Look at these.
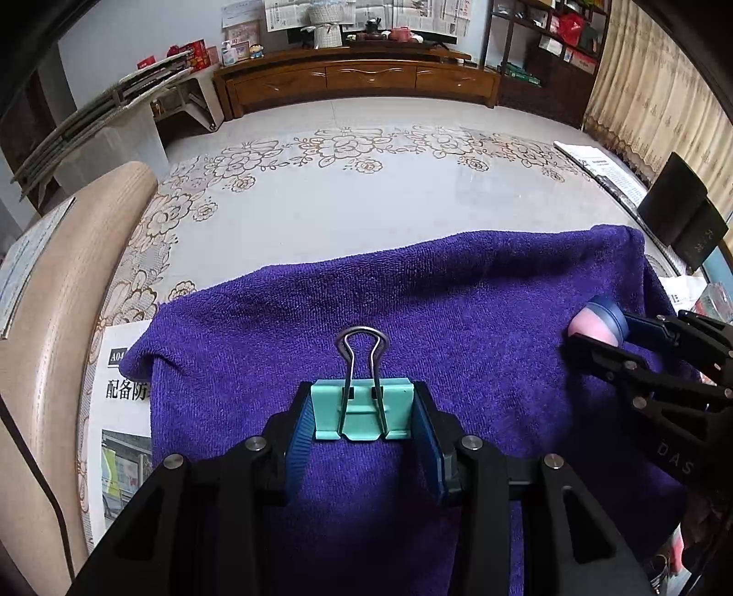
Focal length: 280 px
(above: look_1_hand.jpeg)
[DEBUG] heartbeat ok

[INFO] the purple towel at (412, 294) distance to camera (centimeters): 13.5
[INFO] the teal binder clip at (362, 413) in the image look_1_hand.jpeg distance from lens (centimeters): 10.6
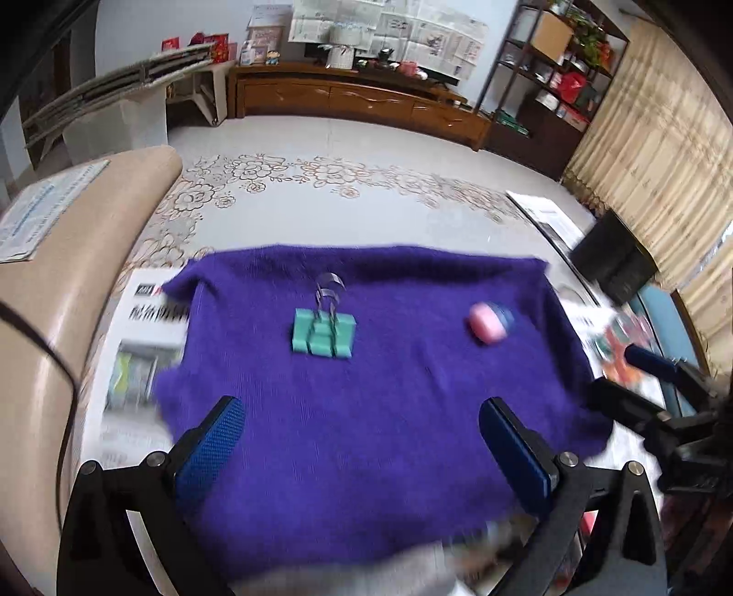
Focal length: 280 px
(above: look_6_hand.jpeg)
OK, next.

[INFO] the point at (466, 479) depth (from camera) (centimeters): 16.1
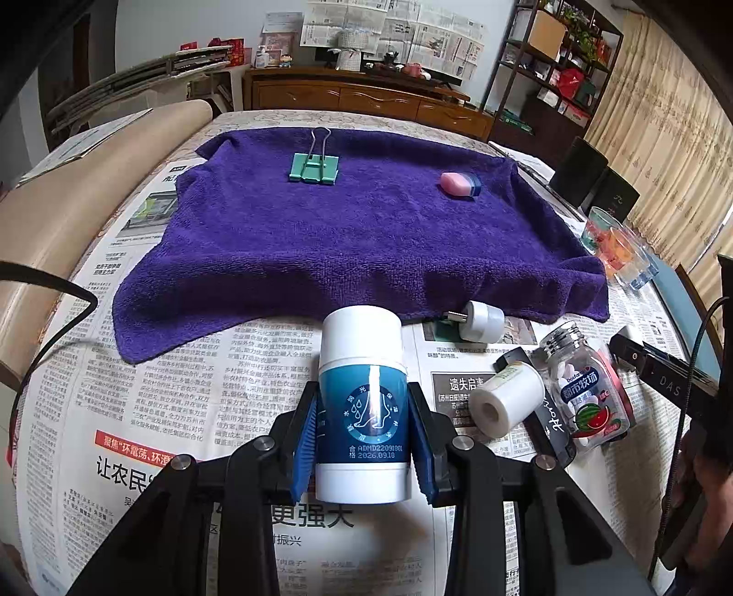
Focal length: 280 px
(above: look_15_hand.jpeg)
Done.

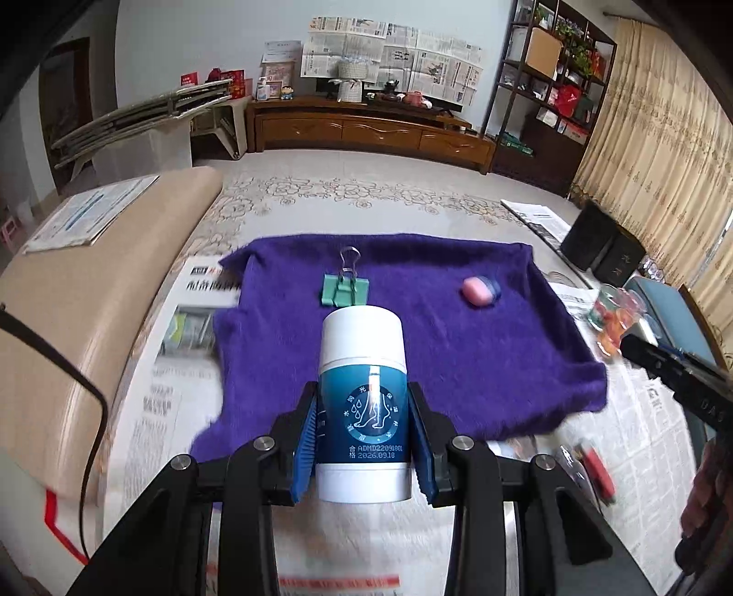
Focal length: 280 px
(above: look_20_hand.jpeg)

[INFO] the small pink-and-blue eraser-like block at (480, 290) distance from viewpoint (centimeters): 26.8
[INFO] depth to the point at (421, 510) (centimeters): 15.5
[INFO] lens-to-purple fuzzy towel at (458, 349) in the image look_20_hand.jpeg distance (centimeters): 23.9
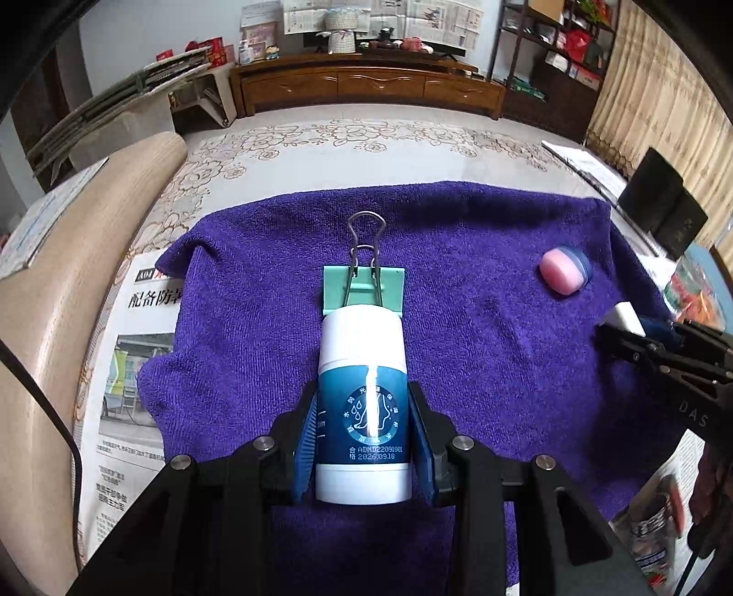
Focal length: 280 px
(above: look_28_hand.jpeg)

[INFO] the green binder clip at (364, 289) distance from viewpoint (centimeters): 13.8
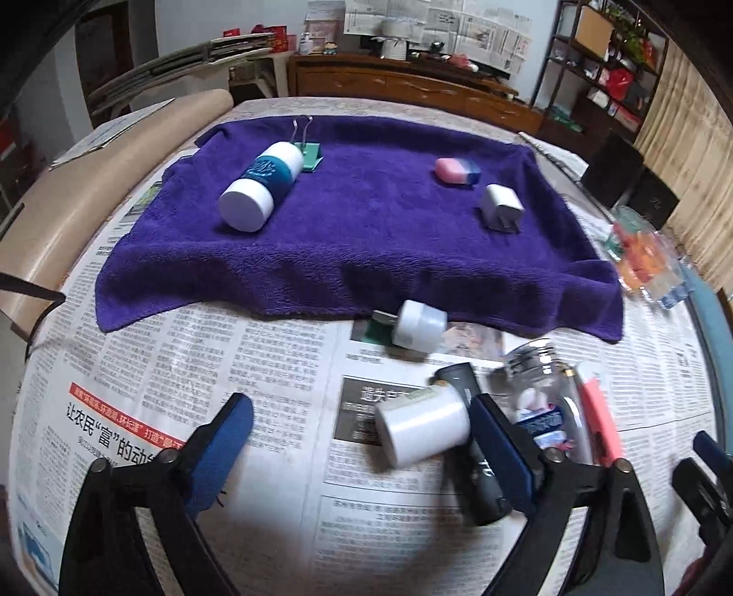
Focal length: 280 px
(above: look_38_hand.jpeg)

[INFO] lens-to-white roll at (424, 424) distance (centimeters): 9.5
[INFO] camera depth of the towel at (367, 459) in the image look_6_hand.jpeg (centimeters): 16.0
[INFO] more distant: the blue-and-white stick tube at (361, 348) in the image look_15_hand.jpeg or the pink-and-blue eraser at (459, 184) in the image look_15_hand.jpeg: pink-and-blue eraser
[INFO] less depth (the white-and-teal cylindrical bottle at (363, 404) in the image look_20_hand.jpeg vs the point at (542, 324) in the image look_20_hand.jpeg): white-and-teal cylindrical bottle at (363, 404) in the image look_20_hand.jpeg
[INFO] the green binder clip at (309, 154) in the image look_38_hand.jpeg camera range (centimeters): 20.8
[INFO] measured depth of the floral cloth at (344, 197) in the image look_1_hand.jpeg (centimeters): 19.9
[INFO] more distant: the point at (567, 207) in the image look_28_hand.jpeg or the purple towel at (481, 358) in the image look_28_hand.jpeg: point at (567, 207) in the image look_28_hand.jpeg
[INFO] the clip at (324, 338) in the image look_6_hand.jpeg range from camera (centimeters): 18.9
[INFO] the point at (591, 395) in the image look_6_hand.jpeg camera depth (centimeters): 18.9
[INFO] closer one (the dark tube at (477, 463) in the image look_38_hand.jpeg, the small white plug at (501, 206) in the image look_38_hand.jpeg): dark tube
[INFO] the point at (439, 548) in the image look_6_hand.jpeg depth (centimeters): 13.5
